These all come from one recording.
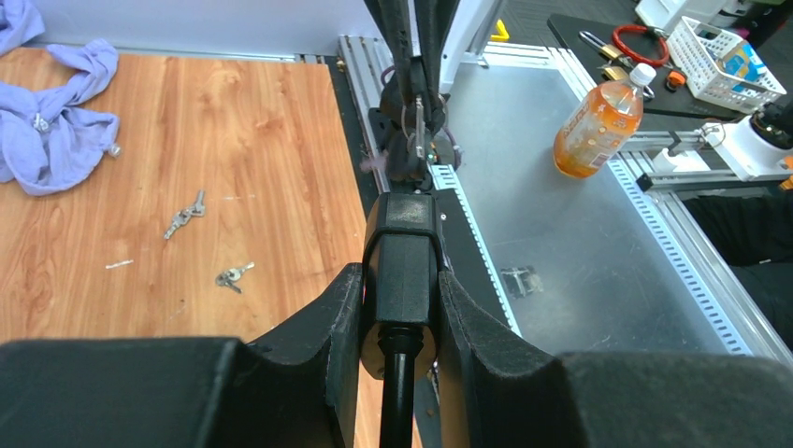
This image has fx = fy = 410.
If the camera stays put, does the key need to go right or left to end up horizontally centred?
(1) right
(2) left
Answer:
1
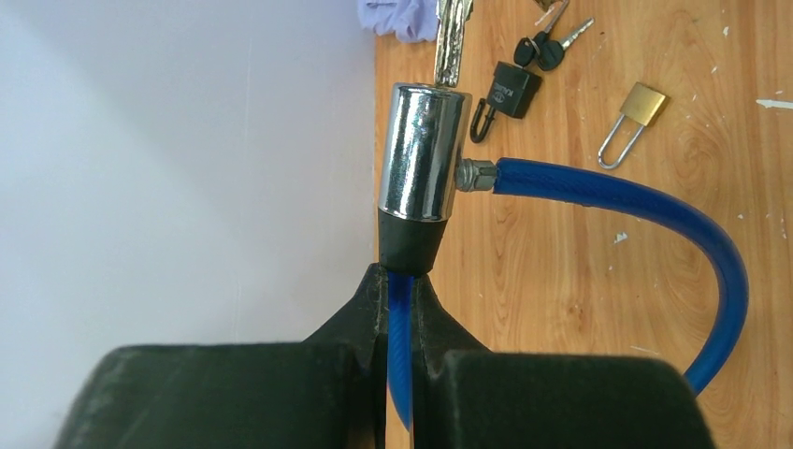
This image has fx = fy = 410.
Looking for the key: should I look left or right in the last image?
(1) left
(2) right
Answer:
2
